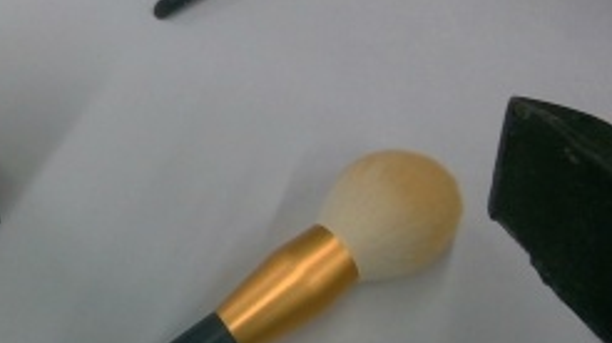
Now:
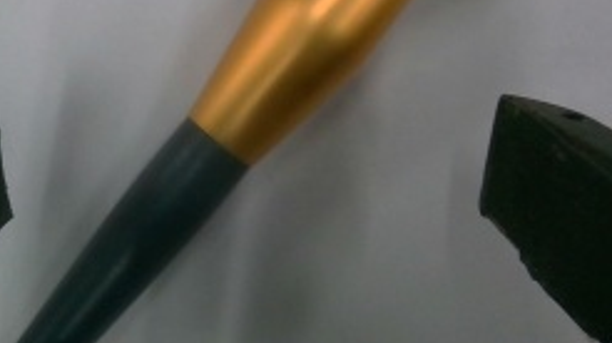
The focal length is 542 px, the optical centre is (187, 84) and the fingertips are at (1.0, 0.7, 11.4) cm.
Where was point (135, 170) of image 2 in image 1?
[167, 340]
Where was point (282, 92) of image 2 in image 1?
[273, 311]
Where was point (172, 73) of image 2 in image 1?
[209, 291]
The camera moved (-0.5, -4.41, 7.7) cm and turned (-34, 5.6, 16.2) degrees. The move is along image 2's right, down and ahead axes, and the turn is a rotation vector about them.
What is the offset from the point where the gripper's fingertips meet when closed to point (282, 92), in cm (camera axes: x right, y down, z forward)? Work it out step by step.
In image 1: (273, 311)
Lens distortion: small
Without the rotation = (273, 311) rotated by (34, -5.6, -16.2) degrees = (227, -44)
Parallax in y = -44 - 92 = -136 px
Pixels from centre = -44 - 84 = -128 px
Depth = (focal length × move down - pixels from centre × move ahead) / parallax = (542 × (-4.41) - (-128) × 7.7) / (-136) = (-2390.22 - (-985.6)) / (-136) = -1404.62 / (-136) = 10.3 cm
Right of the camera = (x - centre x) × depth / focal length = (282 - 187) × 10.3 / 542 = 1.8 cm
Down from the camera = (y - centre y) × depth / focal length = (92 - 84) × 10.3 / 542 = 0.2 cm
From the fingertips = (right, down, depth) - fingertips = (1.8, 0.2, 10.3) - (1.0, 0.7, 11.4) = (0.8, -0.5, -1.1) cm
Between the fingers? yes
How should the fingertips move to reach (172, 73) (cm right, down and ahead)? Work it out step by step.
In image 1: (209, 291)
Lens distortion: small
Without the rotation = (209, 291) rotated by (34, -5.6, -16.2) degrees = (165, -44)
Parallax in y = -44 - 73 = -117 px
Pixels from centre = -44 - 84 = -128 px
Depth = (focal length × move down - pixels from centre × move ahead) / parallax = (542 × (-4.41) - (-128) × 7.7) / (-117) = (-2390.22 - (-985.6)) / (-117) = -1404.62 / (-117) = 12.0 cm
Right of the camera = (x - centre x) × depth / focal length = (172 - 187) × 12.0 / 542 = -0.3 cm
Down from the camera = (y - centre y) × depth / focal length = (73 - 84) × 12.0 / 542 = -0.2 cm
From the fingertips = (right, down, depth) - fingertips = (-0.3, -0.2, 12.0) - (1.0, 0.7, 11.4) = (-1.3, -0.9, 0.6) cm
Between the fingers? maybe
